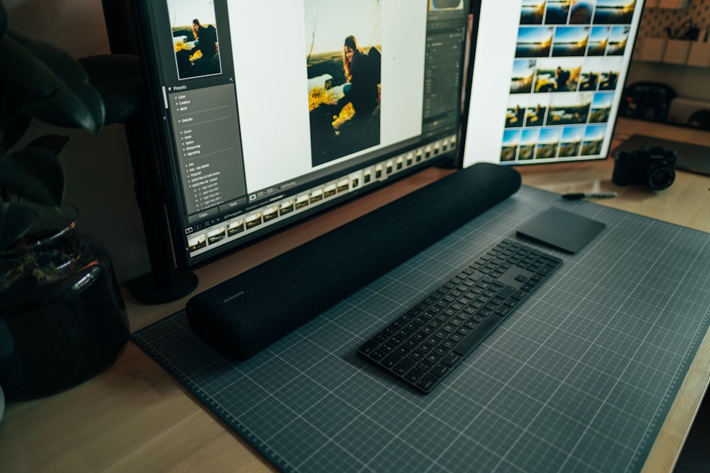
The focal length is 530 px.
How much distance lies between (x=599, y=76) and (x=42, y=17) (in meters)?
1.08

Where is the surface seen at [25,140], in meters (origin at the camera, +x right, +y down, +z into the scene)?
(-0.44, -0.13, 0.70)

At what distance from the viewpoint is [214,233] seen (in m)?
0.73

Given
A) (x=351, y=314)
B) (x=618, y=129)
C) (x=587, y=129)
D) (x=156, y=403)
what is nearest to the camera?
(x=156, y=403)

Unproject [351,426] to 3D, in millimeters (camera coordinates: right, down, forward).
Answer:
(-3, 207, 573)

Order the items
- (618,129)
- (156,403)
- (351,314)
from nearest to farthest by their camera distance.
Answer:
(156,403)
(351,314)
(618,129)

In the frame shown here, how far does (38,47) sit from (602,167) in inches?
47.5

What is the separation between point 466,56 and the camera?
3.56ft

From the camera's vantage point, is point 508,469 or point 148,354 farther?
point 148,354

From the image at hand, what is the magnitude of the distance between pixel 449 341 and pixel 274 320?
232 mm

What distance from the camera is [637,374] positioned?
2.12ft

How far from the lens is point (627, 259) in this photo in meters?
0.89

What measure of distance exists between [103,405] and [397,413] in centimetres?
34

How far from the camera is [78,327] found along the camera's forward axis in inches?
24.5

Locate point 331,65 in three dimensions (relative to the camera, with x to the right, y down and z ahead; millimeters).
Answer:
(-37, -265, 812)

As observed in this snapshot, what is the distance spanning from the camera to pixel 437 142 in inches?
43.0

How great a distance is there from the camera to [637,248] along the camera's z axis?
93 cm

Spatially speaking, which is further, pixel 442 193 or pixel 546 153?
pixel 546 153

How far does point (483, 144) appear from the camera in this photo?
1.19 m

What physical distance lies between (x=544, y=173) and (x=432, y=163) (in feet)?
1.11

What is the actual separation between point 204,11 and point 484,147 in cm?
75

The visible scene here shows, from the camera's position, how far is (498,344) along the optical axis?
70 centimetres

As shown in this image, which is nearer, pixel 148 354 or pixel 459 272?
pixel 148 354
